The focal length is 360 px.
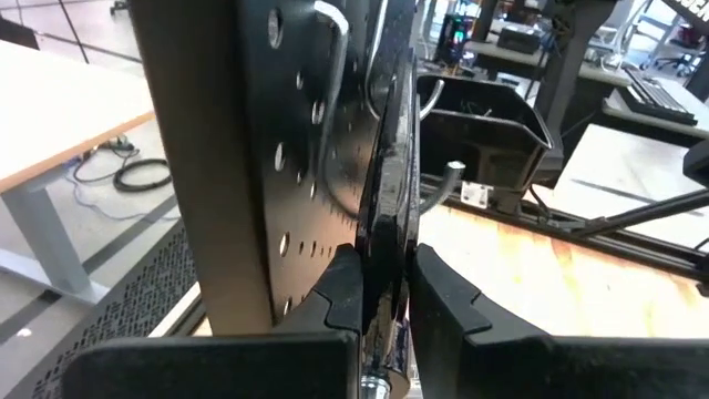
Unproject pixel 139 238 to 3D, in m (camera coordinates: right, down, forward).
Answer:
(-1.176, 0.193, 1.918)

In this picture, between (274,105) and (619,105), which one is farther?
(619,105)

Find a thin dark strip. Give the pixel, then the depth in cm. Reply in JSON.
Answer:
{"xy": [388, 211], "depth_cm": 9.4}

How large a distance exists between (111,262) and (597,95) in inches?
84.84

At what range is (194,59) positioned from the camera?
0.206 feet

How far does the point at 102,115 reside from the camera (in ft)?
3.145

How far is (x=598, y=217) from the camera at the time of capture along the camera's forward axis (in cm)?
65.5

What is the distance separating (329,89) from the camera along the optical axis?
0.103 m

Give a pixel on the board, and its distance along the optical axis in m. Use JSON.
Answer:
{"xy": [256, 156], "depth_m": 0.074}

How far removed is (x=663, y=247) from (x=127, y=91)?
1419mm

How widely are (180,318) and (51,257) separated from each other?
4.242ft

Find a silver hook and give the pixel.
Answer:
(339, 53)

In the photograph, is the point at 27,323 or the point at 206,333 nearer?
the point at 206,333

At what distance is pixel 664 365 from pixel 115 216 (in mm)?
2446

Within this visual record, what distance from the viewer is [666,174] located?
272.2cm

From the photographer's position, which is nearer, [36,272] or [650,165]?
[36,272]

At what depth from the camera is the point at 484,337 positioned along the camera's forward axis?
0.057m

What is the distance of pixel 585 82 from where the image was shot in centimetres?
103.9

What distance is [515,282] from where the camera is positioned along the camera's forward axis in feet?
1.851

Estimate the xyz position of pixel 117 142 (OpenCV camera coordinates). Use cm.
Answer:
(-181.5, -45.9, 269.4)
